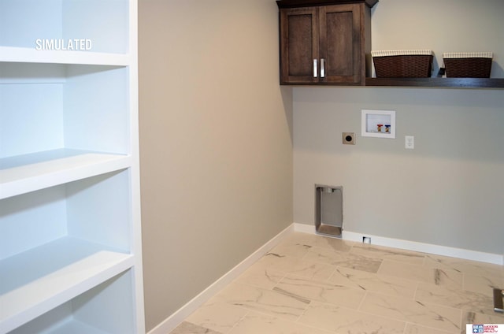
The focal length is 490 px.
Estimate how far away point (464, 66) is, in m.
3.39
